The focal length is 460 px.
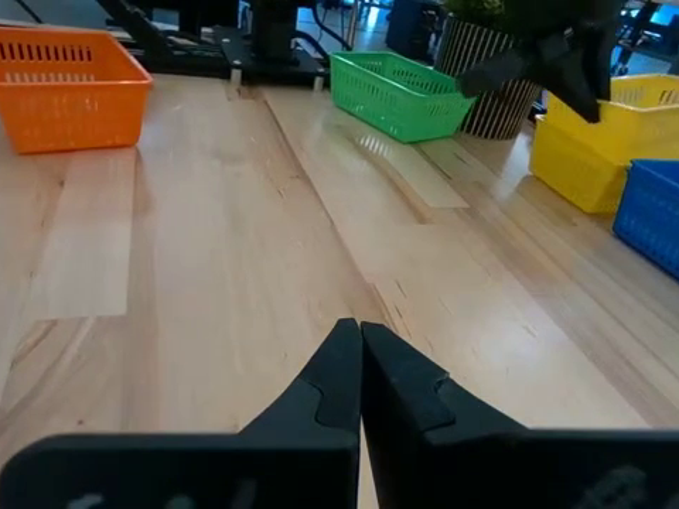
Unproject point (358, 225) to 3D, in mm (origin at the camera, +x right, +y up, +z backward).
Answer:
(14, 21, -344)

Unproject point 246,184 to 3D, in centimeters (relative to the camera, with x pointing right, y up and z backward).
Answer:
(-7.3, 5.5, -36.1)

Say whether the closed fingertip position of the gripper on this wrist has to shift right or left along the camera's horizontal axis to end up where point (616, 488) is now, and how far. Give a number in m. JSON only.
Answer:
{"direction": "right", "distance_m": 0.017}

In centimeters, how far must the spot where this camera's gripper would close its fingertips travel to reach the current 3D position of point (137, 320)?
15.9

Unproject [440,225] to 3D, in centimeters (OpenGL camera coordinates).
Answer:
(7.9, 2.3, -36.9)

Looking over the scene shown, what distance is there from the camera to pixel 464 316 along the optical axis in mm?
285

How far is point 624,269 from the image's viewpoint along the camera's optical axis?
0.37m

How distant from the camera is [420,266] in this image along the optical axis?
1.039 feet

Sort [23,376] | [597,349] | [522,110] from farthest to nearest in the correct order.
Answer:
[522,110], [597,349], [23,376]

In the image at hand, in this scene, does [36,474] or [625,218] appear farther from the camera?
[625,218]

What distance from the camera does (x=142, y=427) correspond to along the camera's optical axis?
18.3 cm

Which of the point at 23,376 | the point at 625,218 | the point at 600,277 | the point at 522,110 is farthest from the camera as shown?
the point at 522,110

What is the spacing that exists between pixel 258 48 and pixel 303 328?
17.46 inches

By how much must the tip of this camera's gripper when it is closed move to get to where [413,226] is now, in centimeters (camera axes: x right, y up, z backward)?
(5.1, 4.0, -24.9)

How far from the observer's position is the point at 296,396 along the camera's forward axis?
6.8 centimetres

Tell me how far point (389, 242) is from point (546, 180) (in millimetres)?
240

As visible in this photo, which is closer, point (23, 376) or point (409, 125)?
point (23, 376)

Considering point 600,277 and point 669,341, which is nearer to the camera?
point 669,341

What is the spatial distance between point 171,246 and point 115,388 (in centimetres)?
10.6

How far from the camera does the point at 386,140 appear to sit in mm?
498

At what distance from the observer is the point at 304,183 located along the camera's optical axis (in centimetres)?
38.2

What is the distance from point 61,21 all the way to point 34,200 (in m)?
0.44

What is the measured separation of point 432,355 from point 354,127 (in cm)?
32.2

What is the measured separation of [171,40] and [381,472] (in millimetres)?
602

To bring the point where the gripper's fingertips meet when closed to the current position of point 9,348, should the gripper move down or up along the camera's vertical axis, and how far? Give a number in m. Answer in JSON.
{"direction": "down", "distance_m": 0.023}

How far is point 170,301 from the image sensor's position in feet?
0.79

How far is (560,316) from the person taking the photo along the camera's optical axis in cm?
30.6
